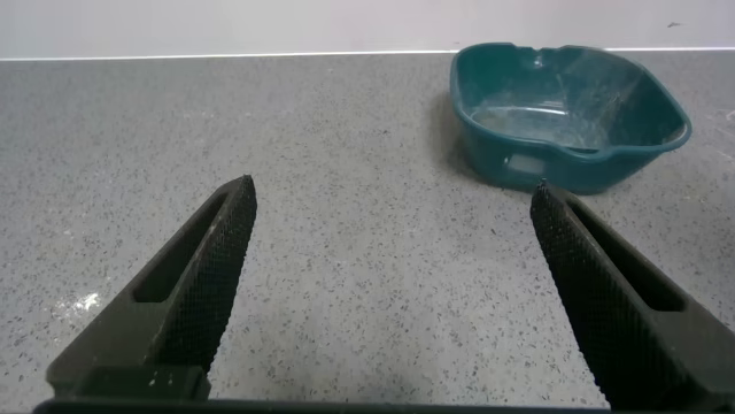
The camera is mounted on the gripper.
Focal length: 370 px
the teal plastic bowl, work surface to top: 8 cm
